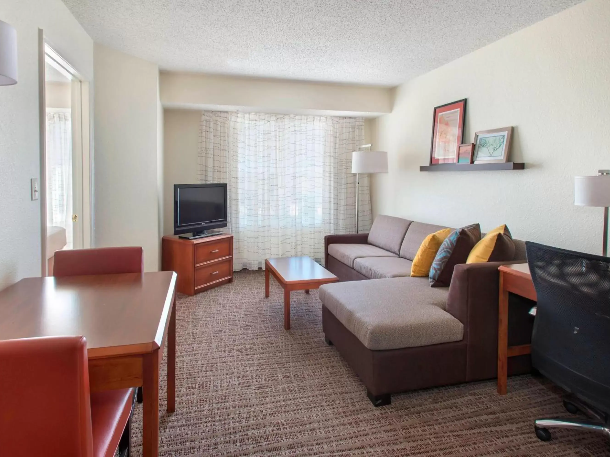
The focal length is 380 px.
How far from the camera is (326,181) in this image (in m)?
5.51

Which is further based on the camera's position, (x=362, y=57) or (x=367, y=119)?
(x=367, y=119)

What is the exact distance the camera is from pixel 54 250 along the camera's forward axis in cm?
284

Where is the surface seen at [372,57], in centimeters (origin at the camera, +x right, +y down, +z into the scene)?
(66, -168, 379)

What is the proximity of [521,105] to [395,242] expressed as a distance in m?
1.80

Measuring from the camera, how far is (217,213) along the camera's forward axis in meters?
4.67

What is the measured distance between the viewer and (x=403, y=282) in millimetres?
2891

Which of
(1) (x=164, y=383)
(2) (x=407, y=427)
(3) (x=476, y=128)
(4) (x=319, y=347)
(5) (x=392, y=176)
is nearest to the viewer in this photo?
(2) (x=407, y=427)

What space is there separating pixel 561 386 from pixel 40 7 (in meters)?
3.33

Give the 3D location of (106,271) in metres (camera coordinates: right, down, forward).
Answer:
(-1.04, 0.22, 1.97)

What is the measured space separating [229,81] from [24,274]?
3336 millimetres

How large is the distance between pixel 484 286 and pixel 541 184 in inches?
48.3

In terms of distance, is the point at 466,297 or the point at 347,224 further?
the point at 347,224

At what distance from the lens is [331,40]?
3.35 meters

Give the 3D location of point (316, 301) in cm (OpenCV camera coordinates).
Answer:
(12, 75, 394)

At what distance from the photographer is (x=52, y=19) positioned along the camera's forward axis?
237 cm

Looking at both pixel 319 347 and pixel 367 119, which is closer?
pixel 319 347

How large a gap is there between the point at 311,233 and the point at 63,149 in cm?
326

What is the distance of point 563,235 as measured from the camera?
9.20 feet

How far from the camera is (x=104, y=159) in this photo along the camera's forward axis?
360cm

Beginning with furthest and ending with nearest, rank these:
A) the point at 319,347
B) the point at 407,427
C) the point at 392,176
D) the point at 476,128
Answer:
the point at 392,176, the point at 476,128, the point at 319,347, the point at 407,427

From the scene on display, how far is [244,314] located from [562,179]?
2.76 meters

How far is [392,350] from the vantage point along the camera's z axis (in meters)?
2.10
